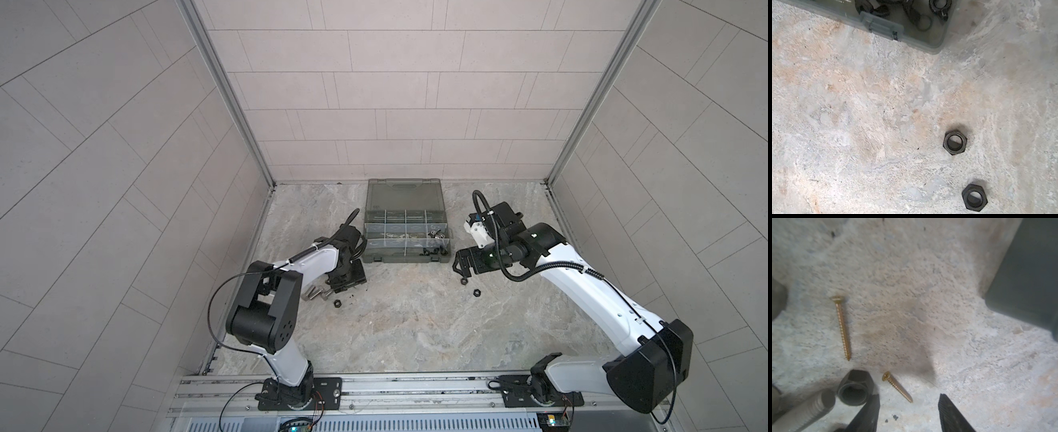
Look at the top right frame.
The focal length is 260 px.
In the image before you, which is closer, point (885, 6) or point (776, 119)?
point (885, 6)

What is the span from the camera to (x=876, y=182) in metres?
0.272

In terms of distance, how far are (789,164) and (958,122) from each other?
0.190m

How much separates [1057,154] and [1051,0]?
12.9cm

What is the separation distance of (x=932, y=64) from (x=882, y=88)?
55 mm

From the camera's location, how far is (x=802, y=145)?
0.918 ft

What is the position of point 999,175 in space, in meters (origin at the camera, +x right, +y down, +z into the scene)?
(0.078, 0.062, 0.260)

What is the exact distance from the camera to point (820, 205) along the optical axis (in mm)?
278

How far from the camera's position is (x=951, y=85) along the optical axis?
26.4cm

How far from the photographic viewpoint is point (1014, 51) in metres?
0.258

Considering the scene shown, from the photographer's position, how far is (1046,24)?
0.839ft

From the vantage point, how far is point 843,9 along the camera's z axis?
270 millimetres

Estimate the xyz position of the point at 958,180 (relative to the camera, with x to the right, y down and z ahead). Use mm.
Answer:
(41, 69, 264)

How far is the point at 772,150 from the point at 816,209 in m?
0.081

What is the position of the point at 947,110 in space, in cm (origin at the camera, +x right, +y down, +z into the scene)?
(3.0, 0.4, 26.4)

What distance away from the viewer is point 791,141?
0.922 ft

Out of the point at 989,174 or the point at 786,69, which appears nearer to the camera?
the point at 989,174

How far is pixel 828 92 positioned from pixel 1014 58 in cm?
18.6

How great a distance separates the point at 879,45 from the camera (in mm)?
271

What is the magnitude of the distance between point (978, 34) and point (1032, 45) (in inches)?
1.88
